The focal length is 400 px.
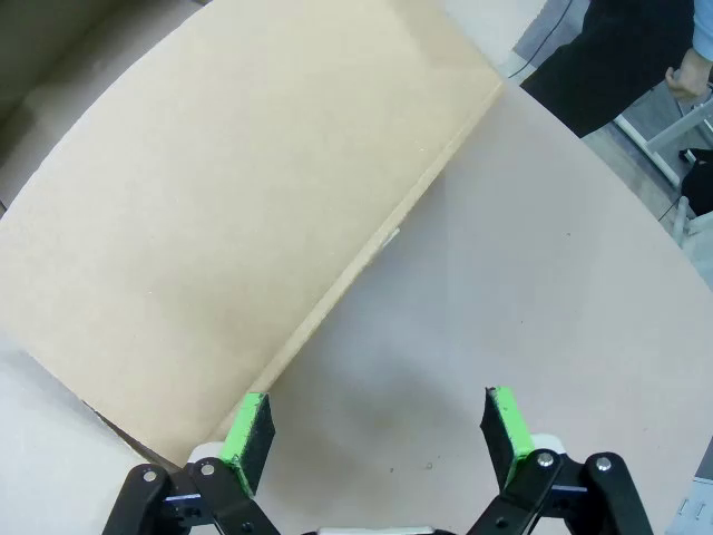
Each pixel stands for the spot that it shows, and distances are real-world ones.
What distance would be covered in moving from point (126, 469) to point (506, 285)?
30.5cm

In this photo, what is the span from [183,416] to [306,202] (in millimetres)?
94

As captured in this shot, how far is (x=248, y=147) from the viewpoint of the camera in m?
0.14

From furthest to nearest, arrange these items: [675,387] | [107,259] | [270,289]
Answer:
[675,387] > [270,289] > [107,259]

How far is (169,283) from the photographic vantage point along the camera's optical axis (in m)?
0.13

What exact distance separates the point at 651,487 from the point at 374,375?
0.992ft

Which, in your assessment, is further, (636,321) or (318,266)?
(636,321)

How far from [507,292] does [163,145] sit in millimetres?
246

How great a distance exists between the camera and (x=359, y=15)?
0.15 meters

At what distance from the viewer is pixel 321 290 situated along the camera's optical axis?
0.16 metres

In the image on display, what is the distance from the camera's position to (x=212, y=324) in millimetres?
138

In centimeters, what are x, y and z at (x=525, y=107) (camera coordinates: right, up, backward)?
(15.1, 15.3, -31.8)

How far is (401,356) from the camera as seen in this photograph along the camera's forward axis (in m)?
0.26

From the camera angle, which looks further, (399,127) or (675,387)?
(675,387)

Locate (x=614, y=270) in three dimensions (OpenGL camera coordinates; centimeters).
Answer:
(22.4, 0.6, -30.1)

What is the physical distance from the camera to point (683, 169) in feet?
4.76

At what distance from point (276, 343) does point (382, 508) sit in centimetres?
16.9

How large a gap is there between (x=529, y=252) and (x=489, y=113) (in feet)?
0.41

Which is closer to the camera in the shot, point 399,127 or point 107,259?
point 107,259

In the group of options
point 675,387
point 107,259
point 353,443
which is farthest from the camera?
point 675,387

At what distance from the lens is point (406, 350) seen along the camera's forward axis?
0.870ft

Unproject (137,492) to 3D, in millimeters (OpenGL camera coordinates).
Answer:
(-55, -54, -80)

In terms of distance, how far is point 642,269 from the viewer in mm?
307
